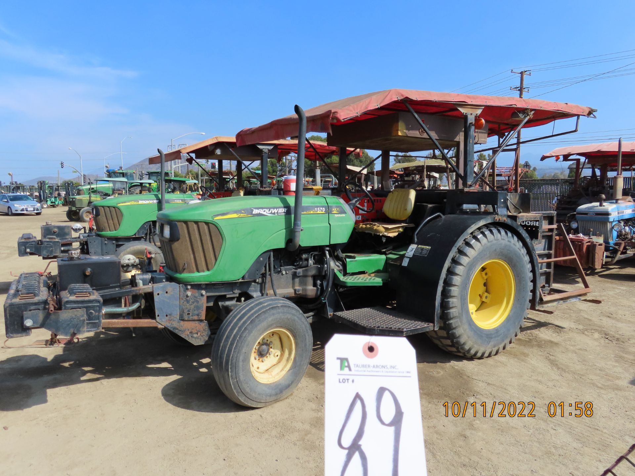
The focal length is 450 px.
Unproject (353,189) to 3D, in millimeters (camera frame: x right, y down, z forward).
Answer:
(447, -606, 5688)

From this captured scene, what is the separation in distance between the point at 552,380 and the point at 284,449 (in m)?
2.41

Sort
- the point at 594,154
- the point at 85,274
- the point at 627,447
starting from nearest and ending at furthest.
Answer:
the point at 627,447, the point at 85,274, the point at 594,154

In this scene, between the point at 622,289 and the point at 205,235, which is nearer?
the point at 205,235

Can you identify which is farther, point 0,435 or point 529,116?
point 529,116

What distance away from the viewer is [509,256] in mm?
4301

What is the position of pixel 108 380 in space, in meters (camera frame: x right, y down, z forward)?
(-1.83, 1.24, 3.95)

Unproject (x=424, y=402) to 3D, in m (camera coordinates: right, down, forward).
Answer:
(0.82, 1.26, 3.46)

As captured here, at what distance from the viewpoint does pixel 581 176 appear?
497 inches

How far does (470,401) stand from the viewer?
3479 millimetres

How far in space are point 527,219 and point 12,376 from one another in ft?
16.8

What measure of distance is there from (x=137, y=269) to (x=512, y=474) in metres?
4.90

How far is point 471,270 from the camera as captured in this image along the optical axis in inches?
158

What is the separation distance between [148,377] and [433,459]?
8.32 ft

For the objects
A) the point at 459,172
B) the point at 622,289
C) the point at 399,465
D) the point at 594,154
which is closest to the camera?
the point at 399,465

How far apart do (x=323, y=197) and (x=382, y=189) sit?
1.54 metres

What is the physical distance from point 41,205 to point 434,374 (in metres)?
35.2

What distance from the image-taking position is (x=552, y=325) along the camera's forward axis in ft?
17.6

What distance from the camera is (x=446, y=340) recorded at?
3982 millimetres

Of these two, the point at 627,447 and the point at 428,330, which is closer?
the point at 627,447

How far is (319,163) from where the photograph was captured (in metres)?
19.2

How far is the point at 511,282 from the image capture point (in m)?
4.42

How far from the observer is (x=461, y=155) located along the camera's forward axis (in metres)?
4.72
